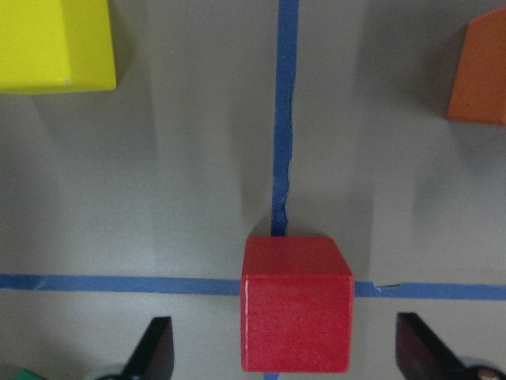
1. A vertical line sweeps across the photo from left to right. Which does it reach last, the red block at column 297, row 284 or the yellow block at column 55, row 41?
the red block
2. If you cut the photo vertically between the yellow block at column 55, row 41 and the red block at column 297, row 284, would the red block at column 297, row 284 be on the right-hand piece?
yes
